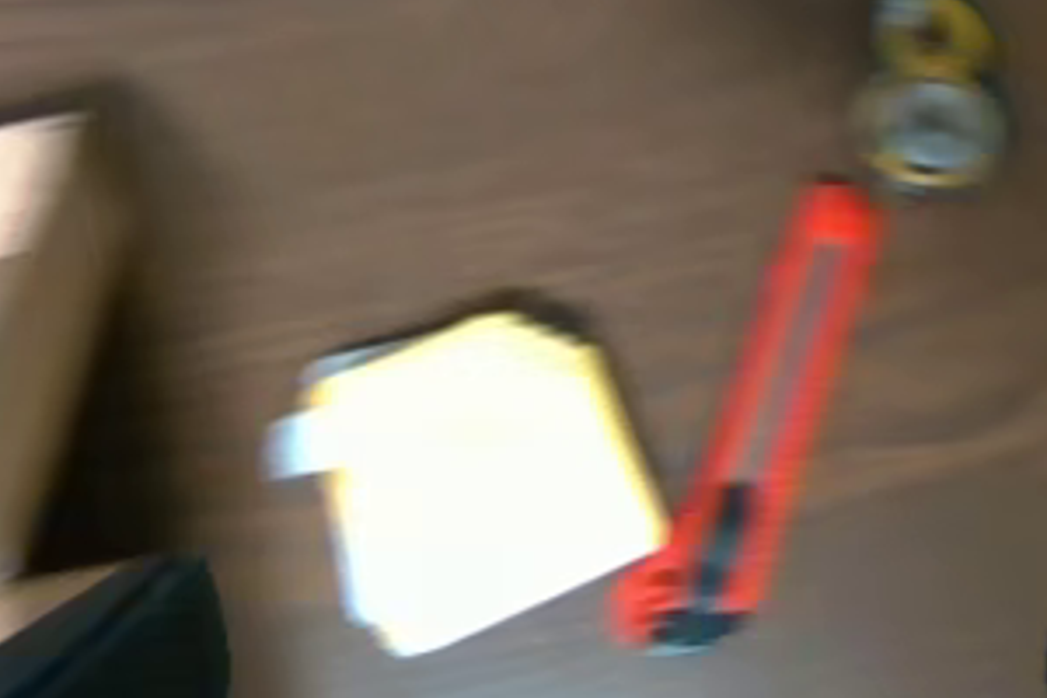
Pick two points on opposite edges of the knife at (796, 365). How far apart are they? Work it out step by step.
Real size: about 14.7 cm
Edge pixels: (664, 648), (873, 202)
Size in pixels = sqrt((873 - 664)^2 + (648 - 202)^2) = 493 px
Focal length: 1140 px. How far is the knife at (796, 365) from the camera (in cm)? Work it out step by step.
Depth = focal length * real size / size in pixels = 1140 * 14.7 / 493 = 34.0 cm
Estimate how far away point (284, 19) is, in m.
0.38
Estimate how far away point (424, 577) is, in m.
0.33
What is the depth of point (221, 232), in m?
0.36
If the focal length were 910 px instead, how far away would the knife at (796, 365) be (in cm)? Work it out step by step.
Depth = focal length * real size / size in pixels = 910 * 14.7 / 493 = 27.1 cm
